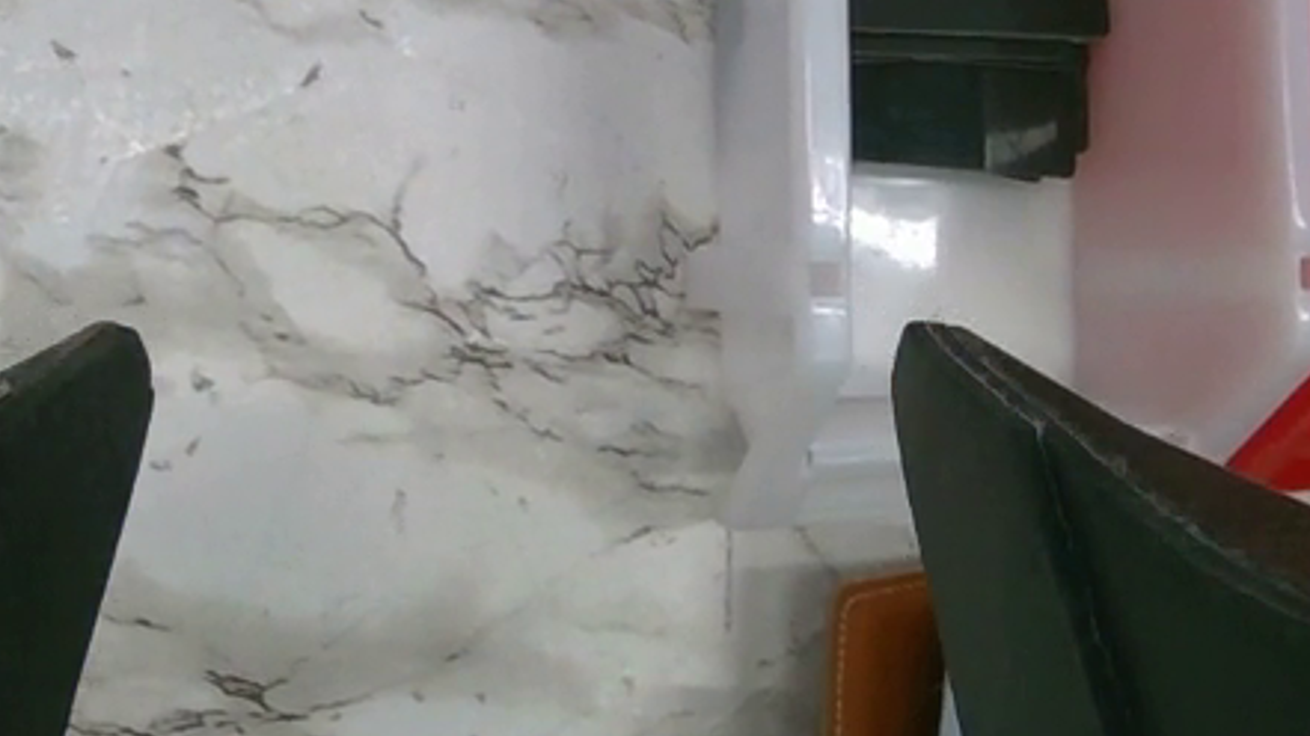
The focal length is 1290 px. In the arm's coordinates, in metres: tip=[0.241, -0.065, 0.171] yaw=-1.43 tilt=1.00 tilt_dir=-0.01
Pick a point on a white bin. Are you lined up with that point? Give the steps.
White bin: at (1139, 271)
Spot straight below the gripper: (401, 345)
Offset right in the image ~ 0.177 m
Offset up in the image ~ 0.016 m
Image right, in the arm's axes = (cos(yaw), sin(yaw)) = (cos(-1.43), sin(-1.43)) = (0.140, -0.990)
Image up, in the arm's axes = (-sin(yaw), cos(yaw)) = (0.990, 0.140)
Move = offset right * image right + offset up * image up = 0.177 * (0.140, -0.990) + 0.016 * (0.990, 0.140) = (0.041, -0.173) m
New position = tip + move = (0.241, -0.065) + (0.041, -0.173) = (0.282, -0.238) m
Distance to move = sqrt(0.041**2 + (-0.173)**2) = 0.178 m
Lined up (within 0.02 m)? 0.178 >= 0.02, so no
